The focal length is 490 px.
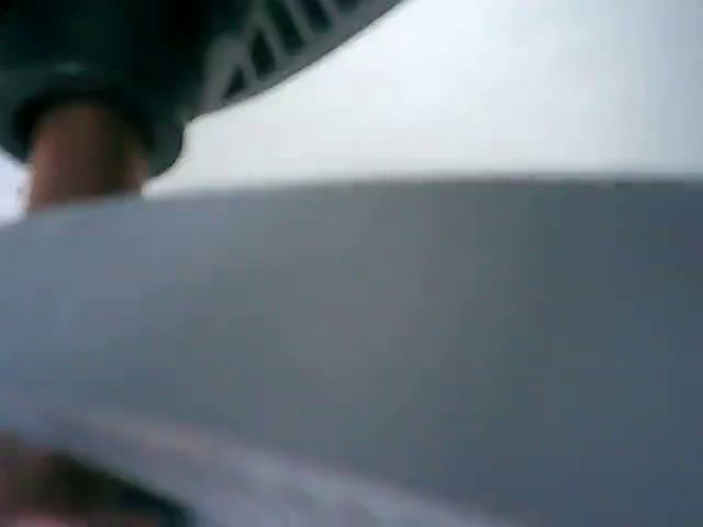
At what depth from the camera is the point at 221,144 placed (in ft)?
1.338

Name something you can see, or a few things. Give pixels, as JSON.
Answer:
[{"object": "dark sleeve", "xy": [99, 99]}]

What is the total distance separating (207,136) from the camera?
0.408m
